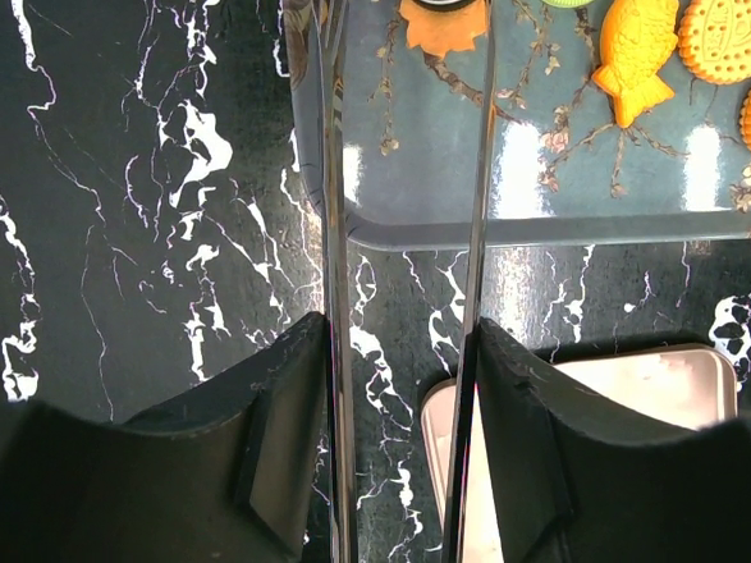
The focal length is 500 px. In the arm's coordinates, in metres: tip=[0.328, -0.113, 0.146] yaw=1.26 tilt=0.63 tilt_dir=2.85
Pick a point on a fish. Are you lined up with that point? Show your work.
Fish: pixel (637, 39)
Where the gripper would land if lowered straight down: (411, 244)
Gap right in the picture ≈ 0.103 m
Gap up in the picture ≈ 0.100 m
Picture right, in the arm's axes = (cos(yaw), sin(yaw)) = (cos(1.26), sin(1.26)) = (0.306, 0.952)
Picture up, in the arm's axes = (-sin(yaw), cos(yaw)) = (-0.952, 0.306)
Move = gap right × picture right + gap up × picture up = 0.103 × (0.306, 0.952) + 0.100 × (-0.952, 0.306) = (-0.064, 0.129) m
Target = tip + move = (0.328, -0.113) + (-0.064, 0.129) = (0.264, 0.016) m
Distance to move = √((-0.064)² + 0.129²) = 0.144 m
Lined up (within 0.02 m)? 0.144 ≥ 0.02, so no
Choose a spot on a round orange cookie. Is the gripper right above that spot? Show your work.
Round orange cookie: pixel (732, 31)
Where the gripper would land if lowered straight down: (411, 244)
Gap right in the picture ≈ 0.149 m
Gap up in the picture ≈ 0.105 m
Picture right, in the arm's axes = (cos(yaw), sin(yaw)) = (cos(1.26), sin(1.26)) = (0.306, 0.952)
Picture up, in the arm's axes = (-sin(yaw), cos(yaw)) = (-0.952, 0.306)
Move = gap right × picture right + gap up × picture up = 0.149 × (0.306, 0.952) + 0.105 × (-0.952, 0.306) = (-0.054, 0.174) m
Target = tip + move = (0.328, -0.113) + (-0.054, 0.174) = (0.274, 0.061) m
Distance to move = √((-0.054)² + 0.174²) = 0.182 m
Lined up (within 0.02 m)? 0.182 ≥ 0.02, so no
